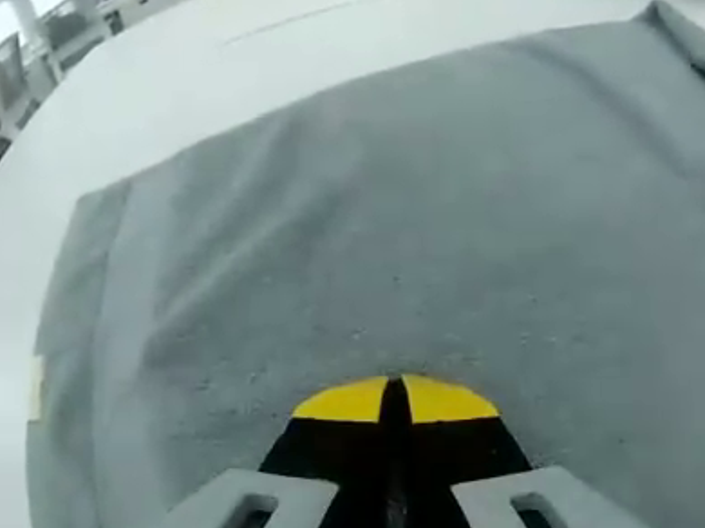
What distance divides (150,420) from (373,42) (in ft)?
1.088

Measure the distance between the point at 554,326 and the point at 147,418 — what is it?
16.8cm

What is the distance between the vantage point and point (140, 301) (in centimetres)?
17.9

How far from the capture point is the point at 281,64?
0.315 metres

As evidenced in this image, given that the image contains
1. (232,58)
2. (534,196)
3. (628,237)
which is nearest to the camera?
(628,237)

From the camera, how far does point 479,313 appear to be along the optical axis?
13.7cm

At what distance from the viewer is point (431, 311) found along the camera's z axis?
0.467 feet

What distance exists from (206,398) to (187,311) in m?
0.046

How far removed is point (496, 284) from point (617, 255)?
0.185 ft

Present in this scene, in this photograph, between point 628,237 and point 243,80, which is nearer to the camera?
point 628,237

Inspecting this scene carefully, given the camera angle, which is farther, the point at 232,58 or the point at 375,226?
the point at 232,58

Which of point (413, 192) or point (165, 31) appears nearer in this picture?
point (413, 192)

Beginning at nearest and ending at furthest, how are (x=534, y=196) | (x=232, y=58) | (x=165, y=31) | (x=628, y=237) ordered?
(x=628, y=237) < (x=534, y=196) < (x=232, y=58) < (x=165, y=31)

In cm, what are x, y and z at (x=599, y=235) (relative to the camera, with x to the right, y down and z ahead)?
(10.6, -1.0, 14.1)

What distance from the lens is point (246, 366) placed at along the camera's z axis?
0.146m

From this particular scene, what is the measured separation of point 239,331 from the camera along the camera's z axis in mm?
156

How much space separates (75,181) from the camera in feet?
0.944

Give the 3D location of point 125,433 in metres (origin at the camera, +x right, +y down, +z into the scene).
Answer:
(-0.101, 0.077, 0.136)

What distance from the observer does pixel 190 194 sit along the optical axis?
22.3 cm

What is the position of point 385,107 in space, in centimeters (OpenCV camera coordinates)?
(2.1, -10.0, 23.1)

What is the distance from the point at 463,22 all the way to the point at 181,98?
0.943 ft

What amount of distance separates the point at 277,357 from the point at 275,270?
43 millimetres

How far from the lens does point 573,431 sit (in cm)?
10.2
